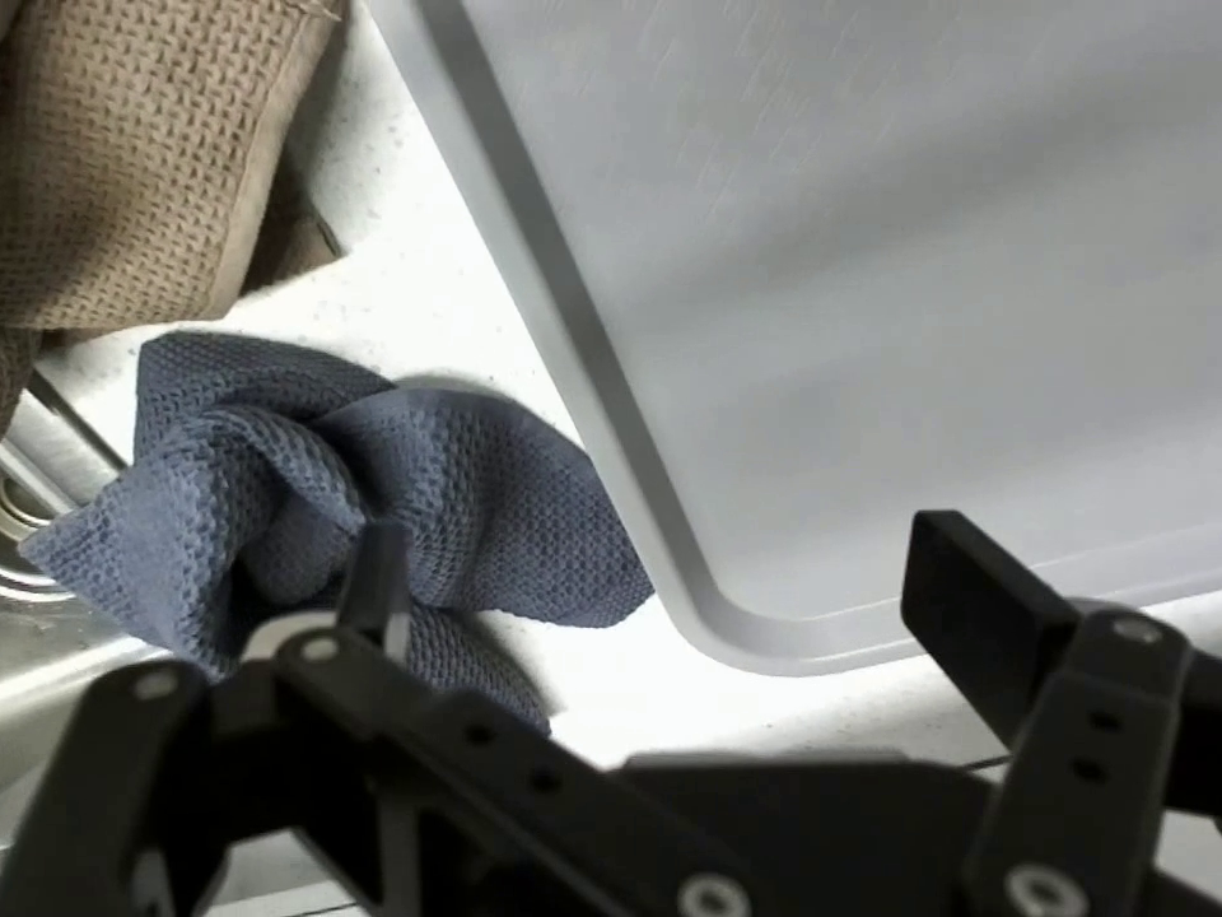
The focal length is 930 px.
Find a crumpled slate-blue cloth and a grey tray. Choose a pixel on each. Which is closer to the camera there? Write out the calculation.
Crumpled slate-blue cloth: pixel (474, 497), depth ≈ 32.8 cm
Grey tray: pixel (932, 320), depth ≈ 29.1 cm
Compare the depths: 29.1 < 32.8
Closer to the camera: grey tray
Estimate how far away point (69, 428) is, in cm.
35.2
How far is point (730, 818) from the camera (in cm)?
8.9
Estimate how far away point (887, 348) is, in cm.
29.8
